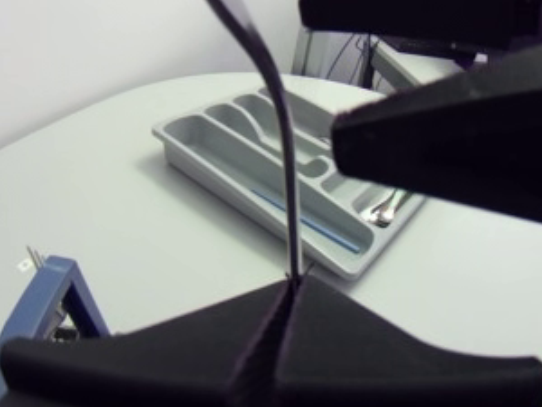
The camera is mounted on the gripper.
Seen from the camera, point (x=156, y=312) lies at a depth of 412 mm.
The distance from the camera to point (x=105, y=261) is 453 mm.
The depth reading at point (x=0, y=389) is 121 mm.
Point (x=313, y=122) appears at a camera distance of 727 mm.
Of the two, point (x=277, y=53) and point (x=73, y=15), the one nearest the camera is point (x=73, y=15).
